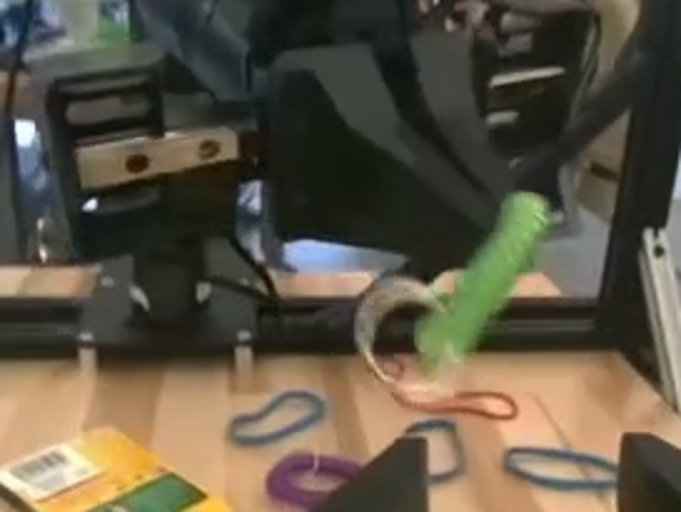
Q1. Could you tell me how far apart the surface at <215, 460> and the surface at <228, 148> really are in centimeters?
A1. 29.3

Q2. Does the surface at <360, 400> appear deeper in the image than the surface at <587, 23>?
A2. Yes.

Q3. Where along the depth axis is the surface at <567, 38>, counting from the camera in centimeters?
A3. 27.6

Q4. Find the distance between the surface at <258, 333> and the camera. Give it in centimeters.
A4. 61.9

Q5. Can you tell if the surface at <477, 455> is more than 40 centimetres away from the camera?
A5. Yes.

